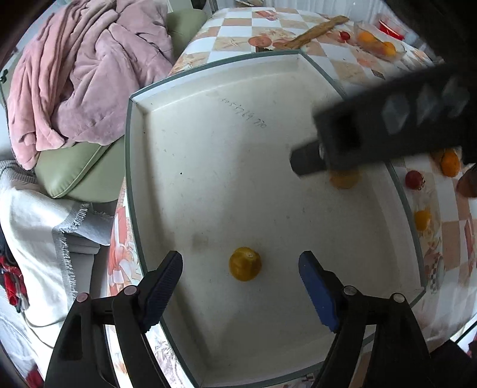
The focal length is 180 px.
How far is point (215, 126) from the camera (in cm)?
16.9
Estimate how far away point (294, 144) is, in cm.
15.8
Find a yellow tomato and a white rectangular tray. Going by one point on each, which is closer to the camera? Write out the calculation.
Yellow tomato: at (244, 261), depth ~ 11.8 cm
White rectangular tray: at (212, 134), depth ~ 16.7 cm
Comparison: 11.8 < 16.7
Closer to the camera: yellow tomato
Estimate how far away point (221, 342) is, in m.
0.12
